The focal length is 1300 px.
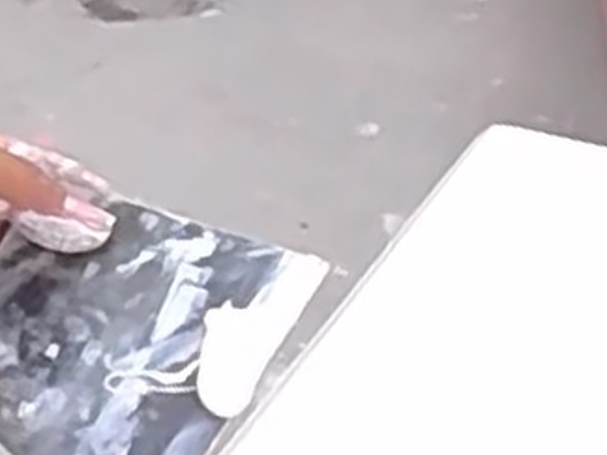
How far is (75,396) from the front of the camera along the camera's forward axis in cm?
40.0

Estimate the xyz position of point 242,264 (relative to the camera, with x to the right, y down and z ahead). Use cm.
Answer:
(-2.0, 1.2, 41.7)

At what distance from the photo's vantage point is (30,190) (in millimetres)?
406

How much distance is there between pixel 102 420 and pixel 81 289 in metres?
0.05

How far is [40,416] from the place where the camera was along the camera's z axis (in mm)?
398

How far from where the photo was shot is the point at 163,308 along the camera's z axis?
16.25 inches

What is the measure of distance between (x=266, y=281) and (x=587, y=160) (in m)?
0.28

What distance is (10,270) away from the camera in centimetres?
42.4

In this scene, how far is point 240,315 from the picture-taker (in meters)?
0.41

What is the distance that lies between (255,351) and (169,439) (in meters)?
0.04

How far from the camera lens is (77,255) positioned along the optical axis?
0.42 metres

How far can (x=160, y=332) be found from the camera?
41.1cm

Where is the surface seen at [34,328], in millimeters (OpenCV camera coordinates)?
(-86, 32, 412)

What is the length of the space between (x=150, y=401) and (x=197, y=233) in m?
0.06

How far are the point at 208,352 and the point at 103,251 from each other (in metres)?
0.05

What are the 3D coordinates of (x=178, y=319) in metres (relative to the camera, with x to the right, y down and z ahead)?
(-0.040, 0.029, 0.412)

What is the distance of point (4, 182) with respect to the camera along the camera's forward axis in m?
0.40
